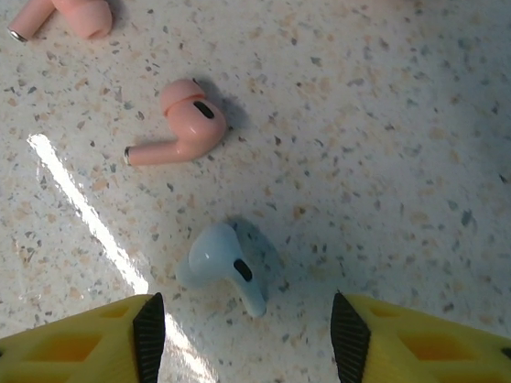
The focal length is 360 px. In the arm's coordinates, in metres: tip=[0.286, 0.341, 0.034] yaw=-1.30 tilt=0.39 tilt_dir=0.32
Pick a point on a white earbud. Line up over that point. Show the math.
White earbud: pixel (215, 257)
Spot straight below the gripper: (248, 290)
Gap right in the picture ~ -0.009 m
Gap up in the picture ~ 0.011 m
Picture right, in the arm's axes = (cos(yaw), sin(yaw)) = (cos(-1.30), sin(-1.30)) = (0.267, -0.964)
Picture up, in the arm's axes = (-sin(yaw), cos(yaw)) = (0.964, 0.267)
Move = gap right * picture right + gap up * picture up = -0.009 * (0.267, -0.964) + 0.011 * (0.964, 0.267) = (0.008, 0.012) m
Target = tip + move = (0.286, 0.341) + (0.008, 0.012) = (0.294, 0.353) m
Length of the move = sqrt(0.008**2 + 0.012**2) = 0.014 m
Lined up before the move (within 0.02 m)? 0.014 < 0.02, so yes
